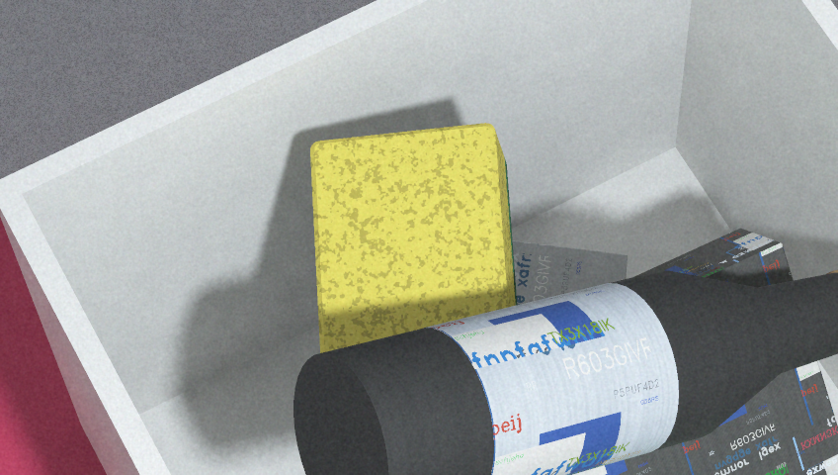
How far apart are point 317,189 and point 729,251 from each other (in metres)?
0.161

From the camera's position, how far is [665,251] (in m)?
1.144

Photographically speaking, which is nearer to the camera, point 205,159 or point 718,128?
point 205,159

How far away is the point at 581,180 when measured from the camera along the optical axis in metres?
1.147

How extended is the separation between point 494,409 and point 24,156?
133.9 cm

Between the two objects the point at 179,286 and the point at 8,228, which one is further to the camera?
the point at 179,286

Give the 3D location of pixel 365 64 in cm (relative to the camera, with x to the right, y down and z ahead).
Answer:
(-2.0, -6.4, 96.8)

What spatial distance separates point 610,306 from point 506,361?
0.166 feet

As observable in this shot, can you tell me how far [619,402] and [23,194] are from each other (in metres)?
0.226

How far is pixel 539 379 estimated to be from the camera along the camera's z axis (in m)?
0.847

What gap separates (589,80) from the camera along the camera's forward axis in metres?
1.071

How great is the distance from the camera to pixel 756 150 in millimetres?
1068

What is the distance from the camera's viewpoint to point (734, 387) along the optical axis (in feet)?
2.921

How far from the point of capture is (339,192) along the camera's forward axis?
37.10 inches

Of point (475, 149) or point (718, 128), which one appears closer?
point (475, 149)

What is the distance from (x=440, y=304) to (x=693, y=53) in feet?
0.716

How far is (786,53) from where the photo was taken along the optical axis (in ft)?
3.233

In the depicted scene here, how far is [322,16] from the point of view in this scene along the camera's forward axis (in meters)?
2.175

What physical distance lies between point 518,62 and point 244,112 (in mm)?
129

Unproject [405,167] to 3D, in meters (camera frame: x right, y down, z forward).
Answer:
(-0.005, -0.025, 0.942)

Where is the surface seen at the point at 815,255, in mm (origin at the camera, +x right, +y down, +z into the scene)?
(162, 7, 1059)
